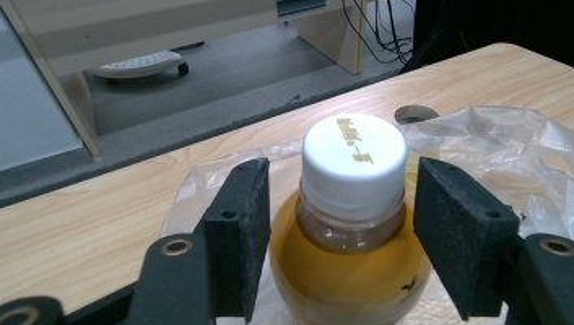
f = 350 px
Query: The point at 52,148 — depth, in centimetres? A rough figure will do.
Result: 126 centimetres.
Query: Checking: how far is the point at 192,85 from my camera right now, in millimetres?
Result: Its depth is about 1690 millimetres.
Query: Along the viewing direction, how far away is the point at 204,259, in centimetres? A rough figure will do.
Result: The depth is 6 centimetres.
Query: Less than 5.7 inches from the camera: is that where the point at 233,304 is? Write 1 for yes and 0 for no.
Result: 1
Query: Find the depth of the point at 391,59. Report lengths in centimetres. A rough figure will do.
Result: Roughly 171 centimetres.
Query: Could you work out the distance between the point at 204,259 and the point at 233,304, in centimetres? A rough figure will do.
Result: Looks like 2 centimetres.
